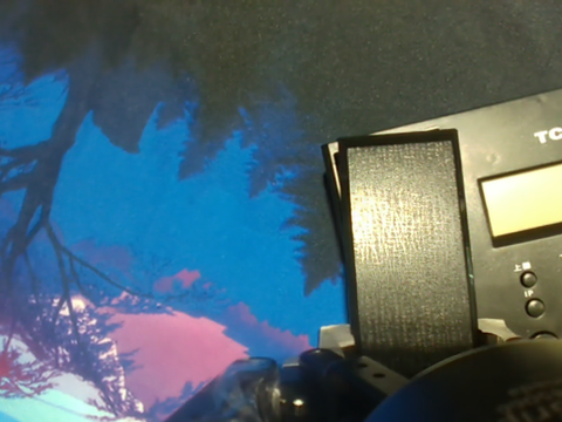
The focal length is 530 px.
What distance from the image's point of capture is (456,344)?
16.7 centimetres

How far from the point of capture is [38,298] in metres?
0.289

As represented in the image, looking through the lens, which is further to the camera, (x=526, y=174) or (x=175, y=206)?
(x=175, y=206)

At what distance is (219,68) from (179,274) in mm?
113

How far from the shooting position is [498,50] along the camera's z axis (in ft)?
0.885

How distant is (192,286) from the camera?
277 mm

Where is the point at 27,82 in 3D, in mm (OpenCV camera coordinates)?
(-141, -72, 309)

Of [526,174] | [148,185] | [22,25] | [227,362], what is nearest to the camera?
[526,174]

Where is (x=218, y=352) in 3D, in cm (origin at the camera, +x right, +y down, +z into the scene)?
(-3.1, 7.1, 27.0)

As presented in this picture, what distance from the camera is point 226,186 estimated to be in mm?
282

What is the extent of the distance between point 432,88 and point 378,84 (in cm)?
2.8

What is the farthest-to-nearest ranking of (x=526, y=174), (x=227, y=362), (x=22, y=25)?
(x=22, y=25) → (x=227, y=362) → (x=526, y=174)

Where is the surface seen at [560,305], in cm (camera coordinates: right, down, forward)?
(11.2, 3.8, 20.7)

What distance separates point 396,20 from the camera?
0.281 m

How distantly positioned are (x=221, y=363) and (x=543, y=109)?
191 millimetres

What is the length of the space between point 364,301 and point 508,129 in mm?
102

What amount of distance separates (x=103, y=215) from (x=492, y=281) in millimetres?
199

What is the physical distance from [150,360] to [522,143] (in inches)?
8.06

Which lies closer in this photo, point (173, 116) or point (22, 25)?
point (173, 116)

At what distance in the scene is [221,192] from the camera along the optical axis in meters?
0.282

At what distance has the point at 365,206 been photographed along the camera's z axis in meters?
0.178

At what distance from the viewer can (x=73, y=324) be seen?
0.931 feet

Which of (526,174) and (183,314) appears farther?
(183,314)
